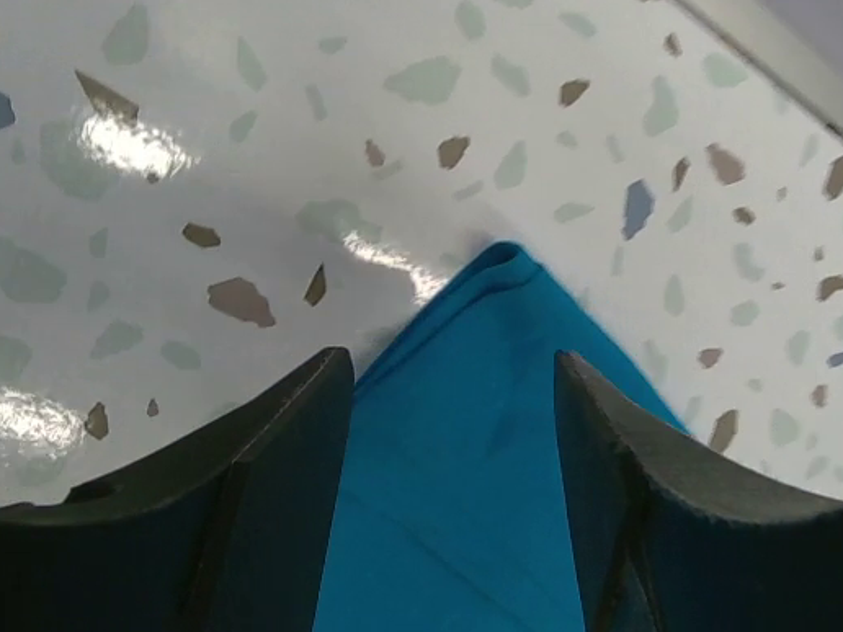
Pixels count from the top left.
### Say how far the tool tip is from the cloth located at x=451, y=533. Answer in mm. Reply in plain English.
The gap between the jaw tips and the cloth located at x=451, y=533 is about 99 millimeters.

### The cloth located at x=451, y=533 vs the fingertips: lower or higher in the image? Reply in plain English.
In the image, the cloth located at x=451, y=533 appears lower than the fingertips.

